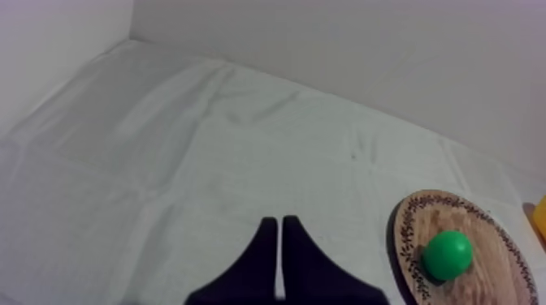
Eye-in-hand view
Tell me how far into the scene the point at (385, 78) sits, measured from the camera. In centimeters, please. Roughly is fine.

67 cm

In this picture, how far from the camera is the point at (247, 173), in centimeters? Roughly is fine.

42 cm

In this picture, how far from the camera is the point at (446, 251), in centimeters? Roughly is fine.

33 cm

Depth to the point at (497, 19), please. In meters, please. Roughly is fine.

0.55 m

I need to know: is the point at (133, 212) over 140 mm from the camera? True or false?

true

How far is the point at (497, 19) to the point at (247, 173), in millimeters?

672 mm

